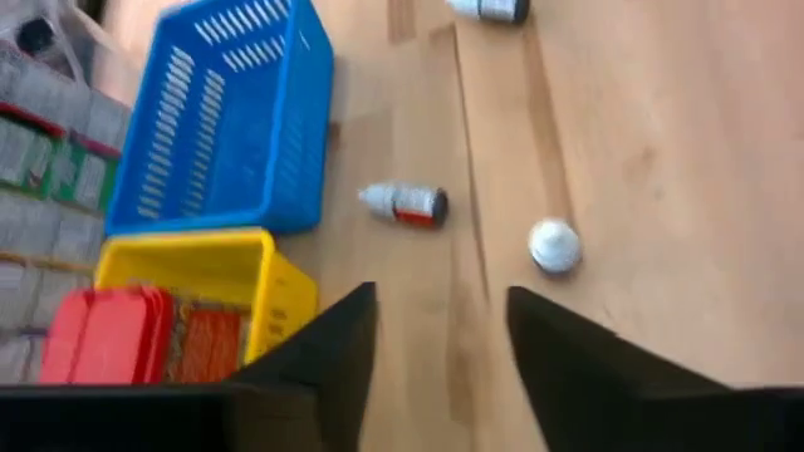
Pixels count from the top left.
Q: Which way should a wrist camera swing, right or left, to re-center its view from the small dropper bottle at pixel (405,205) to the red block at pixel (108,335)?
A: left
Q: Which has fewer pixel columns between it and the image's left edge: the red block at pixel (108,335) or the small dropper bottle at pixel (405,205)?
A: the red block
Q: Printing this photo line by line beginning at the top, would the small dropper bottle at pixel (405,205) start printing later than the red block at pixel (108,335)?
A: no
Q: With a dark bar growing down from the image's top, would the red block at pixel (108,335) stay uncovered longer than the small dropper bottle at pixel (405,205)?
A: yes
